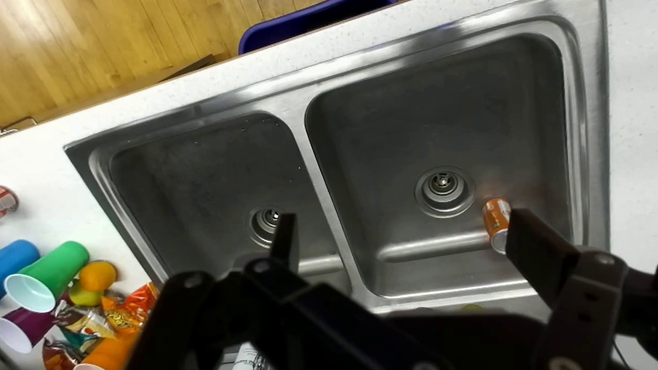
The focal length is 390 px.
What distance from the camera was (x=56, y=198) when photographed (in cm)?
74.4

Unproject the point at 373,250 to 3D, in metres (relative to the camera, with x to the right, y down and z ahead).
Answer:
(0.092, 0.136, 0.804)

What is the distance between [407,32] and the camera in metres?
0.50

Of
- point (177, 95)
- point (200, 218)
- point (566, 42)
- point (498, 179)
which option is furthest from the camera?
point (200, 218)

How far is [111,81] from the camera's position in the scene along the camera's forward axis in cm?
161.9

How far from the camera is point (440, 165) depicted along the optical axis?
2.331ft

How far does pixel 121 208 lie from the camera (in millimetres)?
736

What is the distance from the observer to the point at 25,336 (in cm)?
76.1

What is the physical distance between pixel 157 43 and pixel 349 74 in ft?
4.18

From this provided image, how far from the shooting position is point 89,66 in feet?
5.23

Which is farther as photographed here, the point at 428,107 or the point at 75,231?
the point at 75,231

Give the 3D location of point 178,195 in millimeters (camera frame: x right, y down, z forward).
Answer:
(-318, 22, 829)

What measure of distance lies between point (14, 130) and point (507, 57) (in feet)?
2.75

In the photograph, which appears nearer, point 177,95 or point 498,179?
point 177,95

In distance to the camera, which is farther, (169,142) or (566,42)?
(169,142)

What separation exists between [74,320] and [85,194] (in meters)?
0.29

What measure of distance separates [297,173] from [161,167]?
284 mm

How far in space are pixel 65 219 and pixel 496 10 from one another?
827mm

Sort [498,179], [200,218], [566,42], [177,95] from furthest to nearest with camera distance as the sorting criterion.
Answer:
[200,218] > [498,179] > [177,95] > [566,42]

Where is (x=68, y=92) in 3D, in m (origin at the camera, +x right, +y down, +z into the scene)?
(-1.104, -0.392, 1.658)

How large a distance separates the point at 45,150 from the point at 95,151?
3.72 inches

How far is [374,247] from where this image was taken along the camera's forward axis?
80.6 centimetres

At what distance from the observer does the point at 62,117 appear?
65.5 cm
